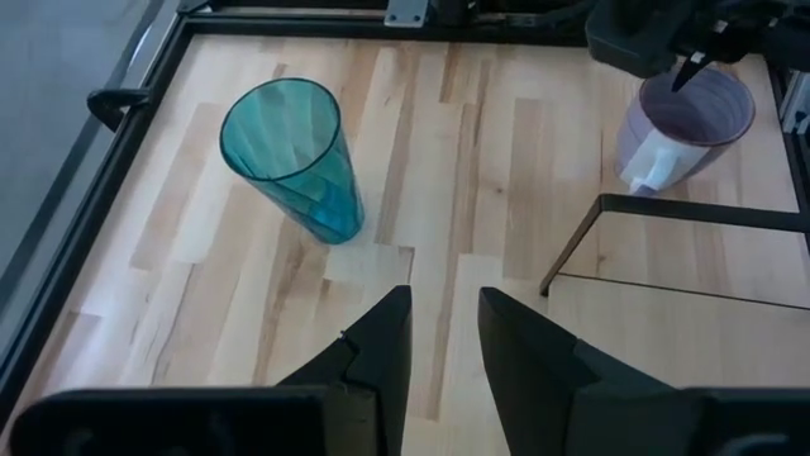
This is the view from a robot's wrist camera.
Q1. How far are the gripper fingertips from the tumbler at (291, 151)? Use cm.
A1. 30.6 cm

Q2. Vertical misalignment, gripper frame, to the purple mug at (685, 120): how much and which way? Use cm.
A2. 2.3 cm up

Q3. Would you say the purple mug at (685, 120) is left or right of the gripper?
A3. right

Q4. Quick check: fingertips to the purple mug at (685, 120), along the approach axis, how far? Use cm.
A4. 30.3 cm

